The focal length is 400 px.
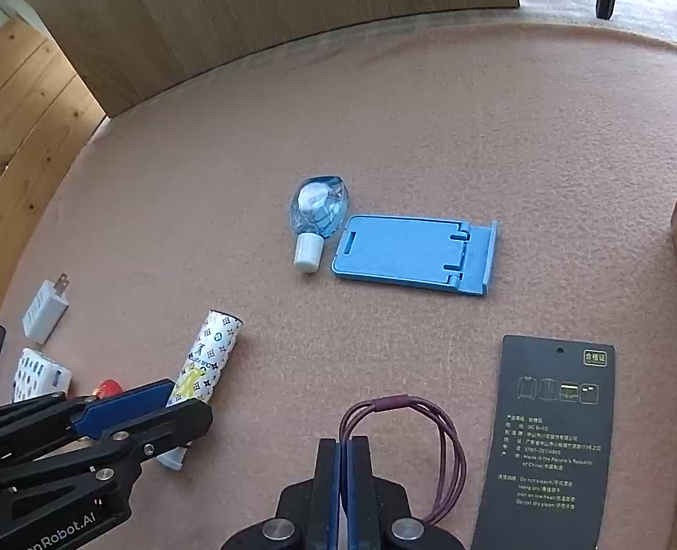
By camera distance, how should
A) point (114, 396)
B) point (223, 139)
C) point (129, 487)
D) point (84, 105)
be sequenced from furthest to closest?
point (84, 105) > point (223, 139) > point (114, 396) > point (129, 487)

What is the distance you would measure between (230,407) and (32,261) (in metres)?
0.395

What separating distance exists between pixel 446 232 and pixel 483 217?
21 mm

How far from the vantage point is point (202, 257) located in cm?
24.8

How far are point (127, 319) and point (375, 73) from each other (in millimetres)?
257

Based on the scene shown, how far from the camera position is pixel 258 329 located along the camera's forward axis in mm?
202

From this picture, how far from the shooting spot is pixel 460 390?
0.151 m

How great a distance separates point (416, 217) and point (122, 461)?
0.550 ft

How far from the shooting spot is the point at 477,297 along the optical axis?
0.168 metres

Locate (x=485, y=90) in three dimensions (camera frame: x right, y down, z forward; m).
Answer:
(0.095, -0.126, 0.234)

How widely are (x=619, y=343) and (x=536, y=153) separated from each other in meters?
0.112

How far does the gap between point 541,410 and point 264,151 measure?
242 millimetres

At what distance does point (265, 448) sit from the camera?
0.168m

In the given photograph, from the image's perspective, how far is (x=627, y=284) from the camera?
14.4 cm

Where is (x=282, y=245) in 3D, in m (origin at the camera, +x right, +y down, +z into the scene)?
(-0.032, -0.017, 0.225)

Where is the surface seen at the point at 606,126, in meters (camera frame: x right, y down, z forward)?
(0.155, -0.096, 0.188)

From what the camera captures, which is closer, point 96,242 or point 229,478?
point 229,478

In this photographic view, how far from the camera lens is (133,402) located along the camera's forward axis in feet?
0.552

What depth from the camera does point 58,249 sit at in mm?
363

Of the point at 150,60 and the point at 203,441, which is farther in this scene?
the point at 150,60

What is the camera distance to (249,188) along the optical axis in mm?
264

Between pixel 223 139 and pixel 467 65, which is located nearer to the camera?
pixel 467 65

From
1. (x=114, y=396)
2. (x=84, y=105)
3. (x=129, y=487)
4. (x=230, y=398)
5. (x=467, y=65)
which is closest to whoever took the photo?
(x=129, y=487)
